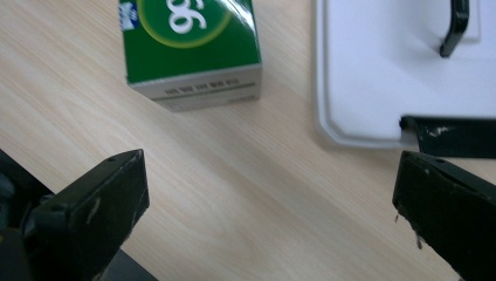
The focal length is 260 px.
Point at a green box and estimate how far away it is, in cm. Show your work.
Pixel: (192, 49)
Edges: (125, 55), (260, 55)
Apparent size = 260 − 125 = 135 px
Actual size ≈ 7.4 cm
Distance = focal length × actual size / apparent size = 260 × 7.4 / 135 = 14.3 cm
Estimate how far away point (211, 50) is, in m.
0.139
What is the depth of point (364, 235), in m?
0.200
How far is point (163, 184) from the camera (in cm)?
20.8
